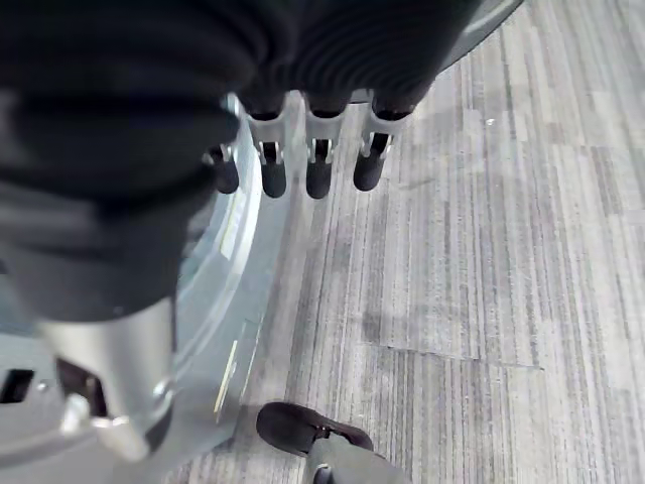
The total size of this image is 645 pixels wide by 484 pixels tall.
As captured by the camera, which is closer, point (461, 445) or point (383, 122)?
point (383, 122)

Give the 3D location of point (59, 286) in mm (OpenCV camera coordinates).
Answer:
(-57, 6, 71)

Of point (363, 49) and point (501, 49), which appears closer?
point (363, 49)

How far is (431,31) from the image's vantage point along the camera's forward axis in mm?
68

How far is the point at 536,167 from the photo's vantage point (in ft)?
2.21

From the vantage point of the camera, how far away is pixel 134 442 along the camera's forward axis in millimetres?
140

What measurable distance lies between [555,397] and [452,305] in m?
0.22

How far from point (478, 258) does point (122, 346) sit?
2.083 ft

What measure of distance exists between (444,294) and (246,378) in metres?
0.39

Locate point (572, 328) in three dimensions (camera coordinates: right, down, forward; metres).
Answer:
(0.455, 0.120, 0.559)

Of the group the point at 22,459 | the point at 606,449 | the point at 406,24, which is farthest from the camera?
the point at 606,449

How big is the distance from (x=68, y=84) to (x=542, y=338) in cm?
69.0

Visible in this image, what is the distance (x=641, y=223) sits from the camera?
61.6 cm

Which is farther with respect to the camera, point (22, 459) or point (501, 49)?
point (501, 49)

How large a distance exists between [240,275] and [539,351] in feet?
1.72

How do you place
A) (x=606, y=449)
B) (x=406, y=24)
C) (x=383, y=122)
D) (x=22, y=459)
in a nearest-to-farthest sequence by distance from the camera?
(x=406, y=24) → (x=383, y=122) → (x=22, y=459) → (x=606, y=449)

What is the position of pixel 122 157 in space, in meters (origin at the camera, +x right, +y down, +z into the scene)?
(-0.035, -0.018, 0.057)

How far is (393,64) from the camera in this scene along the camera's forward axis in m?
0.07

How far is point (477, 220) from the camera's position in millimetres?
634

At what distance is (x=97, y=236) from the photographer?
6.3 centimetres

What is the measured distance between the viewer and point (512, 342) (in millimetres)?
556

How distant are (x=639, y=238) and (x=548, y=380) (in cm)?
34.5

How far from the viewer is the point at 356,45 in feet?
0.22
